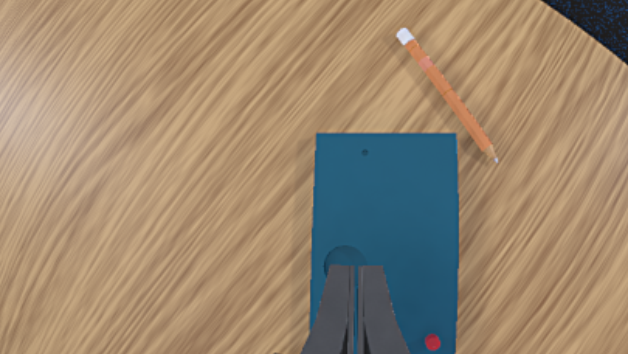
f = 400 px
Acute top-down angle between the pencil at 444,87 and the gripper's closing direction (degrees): 58°
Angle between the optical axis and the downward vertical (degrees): 14°
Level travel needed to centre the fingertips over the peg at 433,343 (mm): 73 millimetres
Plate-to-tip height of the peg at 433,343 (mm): 10 millimetres
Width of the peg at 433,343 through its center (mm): 10 millimetres
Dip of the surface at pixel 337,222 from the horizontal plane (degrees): 0°
